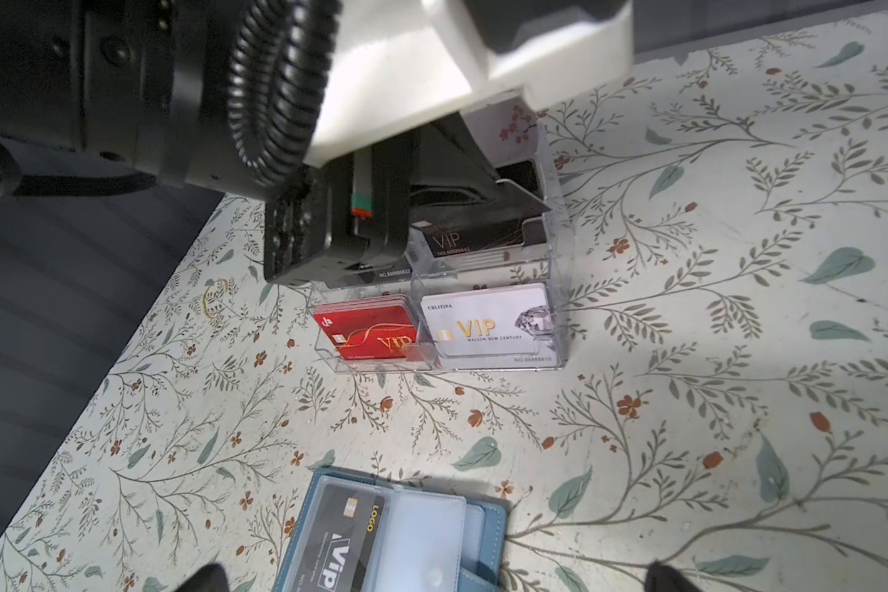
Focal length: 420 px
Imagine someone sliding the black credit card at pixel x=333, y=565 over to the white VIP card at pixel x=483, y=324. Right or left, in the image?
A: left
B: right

B: right

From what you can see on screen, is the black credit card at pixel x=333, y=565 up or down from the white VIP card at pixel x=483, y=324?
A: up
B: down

B: down

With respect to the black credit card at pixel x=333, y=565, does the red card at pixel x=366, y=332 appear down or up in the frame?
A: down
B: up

B: up

